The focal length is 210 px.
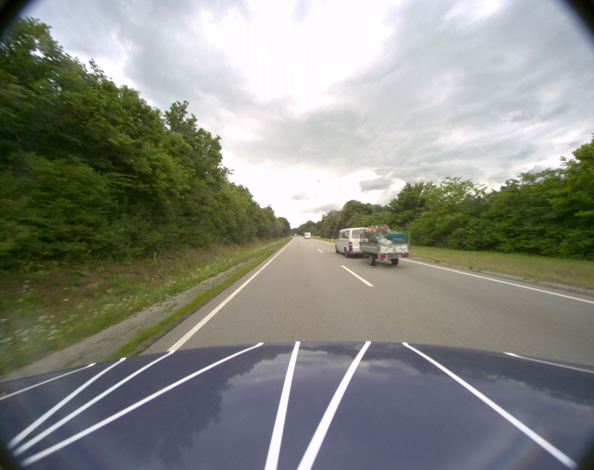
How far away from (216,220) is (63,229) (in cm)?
1293

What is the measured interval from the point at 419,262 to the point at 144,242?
36.5 ft

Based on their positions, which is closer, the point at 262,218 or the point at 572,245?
the point at 572,245

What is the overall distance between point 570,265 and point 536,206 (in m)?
9.35

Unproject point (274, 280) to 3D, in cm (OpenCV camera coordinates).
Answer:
(-89, 161, 785)

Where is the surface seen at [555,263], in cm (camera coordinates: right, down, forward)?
(1547, 158, 1252)

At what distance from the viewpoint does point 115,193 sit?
310 inches

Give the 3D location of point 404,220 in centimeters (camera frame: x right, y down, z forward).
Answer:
(2069, -324, 4062)

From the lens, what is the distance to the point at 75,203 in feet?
22.6

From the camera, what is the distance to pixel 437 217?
29.2m

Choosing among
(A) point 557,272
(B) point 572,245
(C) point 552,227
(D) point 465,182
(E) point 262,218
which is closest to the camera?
(A) point 557,272

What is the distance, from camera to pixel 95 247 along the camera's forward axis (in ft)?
24.5

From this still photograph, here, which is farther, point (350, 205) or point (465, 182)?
point (350, 205)

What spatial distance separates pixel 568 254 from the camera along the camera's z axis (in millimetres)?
14346

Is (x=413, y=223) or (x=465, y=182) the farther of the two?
(x=413, y=223)

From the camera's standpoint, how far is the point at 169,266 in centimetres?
1039

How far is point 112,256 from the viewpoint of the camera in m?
7.72

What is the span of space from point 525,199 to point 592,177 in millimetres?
6445

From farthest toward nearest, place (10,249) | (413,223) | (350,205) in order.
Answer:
(350,205) > (413,223) > (10,249)

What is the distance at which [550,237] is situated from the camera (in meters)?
16.2

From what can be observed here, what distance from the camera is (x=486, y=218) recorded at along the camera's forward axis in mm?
21189

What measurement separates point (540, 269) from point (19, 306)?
19.8 m

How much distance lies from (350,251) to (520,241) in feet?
56.3
